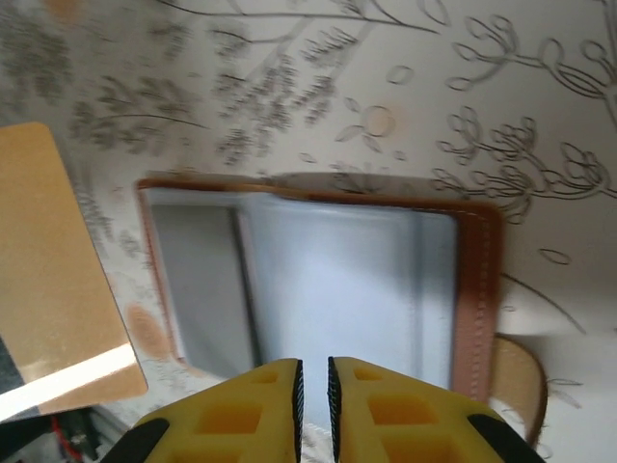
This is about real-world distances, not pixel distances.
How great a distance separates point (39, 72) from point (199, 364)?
18.3 centimetres

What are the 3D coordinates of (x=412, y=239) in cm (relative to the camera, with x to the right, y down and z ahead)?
(2.8, 0.2, 10.5)

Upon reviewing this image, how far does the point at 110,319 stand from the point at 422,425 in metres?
0.094

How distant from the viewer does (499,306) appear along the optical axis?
107 mm

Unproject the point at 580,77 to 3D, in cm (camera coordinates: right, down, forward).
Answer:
(5.8, -3.3, 8.1)

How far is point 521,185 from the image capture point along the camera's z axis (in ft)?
0.308

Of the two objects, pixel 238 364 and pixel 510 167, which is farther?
pixel 238 364

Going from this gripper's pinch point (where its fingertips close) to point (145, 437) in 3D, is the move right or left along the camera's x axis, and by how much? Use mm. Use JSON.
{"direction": "left", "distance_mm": 27}

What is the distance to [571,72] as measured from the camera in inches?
3.20

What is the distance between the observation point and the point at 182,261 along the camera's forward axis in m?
0.167

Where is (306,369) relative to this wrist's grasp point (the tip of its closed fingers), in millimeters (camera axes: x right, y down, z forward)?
(-3, 19, 56)

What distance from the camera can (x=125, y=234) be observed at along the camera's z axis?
212mm

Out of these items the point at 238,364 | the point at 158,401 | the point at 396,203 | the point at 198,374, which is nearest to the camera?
the point at 396,203

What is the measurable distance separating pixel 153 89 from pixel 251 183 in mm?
62

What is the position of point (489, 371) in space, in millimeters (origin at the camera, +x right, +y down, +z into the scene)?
(53, 42, 110)

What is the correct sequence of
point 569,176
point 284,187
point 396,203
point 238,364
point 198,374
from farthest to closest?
point 198,374 → point 238,364 → point 284,187 → point 396,203 → point 569,176

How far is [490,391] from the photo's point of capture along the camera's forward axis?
11.3 cm

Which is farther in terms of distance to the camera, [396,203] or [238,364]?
[238,364]

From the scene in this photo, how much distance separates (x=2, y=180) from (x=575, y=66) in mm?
140

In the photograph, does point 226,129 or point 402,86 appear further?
point 226,129

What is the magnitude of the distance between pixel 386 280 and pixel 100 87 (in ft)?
0.538

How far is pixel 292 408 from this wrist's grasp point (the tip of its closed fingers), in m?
0.025

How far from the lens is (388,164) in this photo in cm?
11.1

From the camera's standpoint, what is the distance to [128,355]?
4.52 inches

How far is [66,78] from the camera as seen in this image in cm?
19.4

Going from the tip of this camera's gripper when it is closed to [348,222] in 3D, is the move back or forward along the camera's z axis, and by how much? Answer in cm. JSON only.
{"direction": "forward", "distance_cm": 2.2}

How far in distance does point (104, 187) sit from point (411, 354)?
0.183 m
